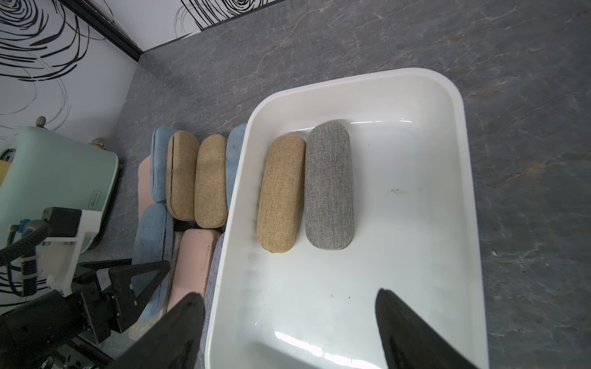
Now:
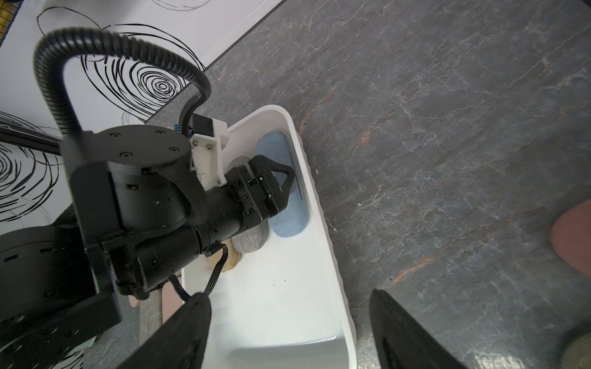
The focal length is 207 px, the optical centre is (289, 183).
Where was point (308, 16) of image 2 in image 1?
out of view
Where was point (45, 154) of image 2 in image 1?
[78, 19]
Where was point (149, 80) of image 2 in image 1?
out of view
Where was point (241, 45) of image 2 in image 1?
out of view
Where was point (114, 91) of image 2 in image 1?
out of view
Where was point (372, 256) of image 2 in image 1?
[494, 328]
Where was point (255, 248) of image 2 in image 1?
[328, 244]
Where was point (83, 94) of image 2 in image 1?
out of view
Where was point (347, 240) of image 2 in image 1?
hidden
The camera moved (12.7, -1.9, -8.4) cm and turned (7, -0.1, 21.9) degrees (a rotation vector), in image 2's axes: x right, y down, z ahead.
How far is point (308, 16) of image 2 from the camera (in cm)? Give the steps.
Match in image 1: out of view, so can't triangulate
Estimated depth ≈ 41.5 cm
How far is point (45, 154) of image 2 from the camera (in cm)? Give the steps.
Match in image 1: (78, 19)
Lens distortion: small, but non-square pixels can throw off triangulation
Estimated depth ≈ 68.8 cm
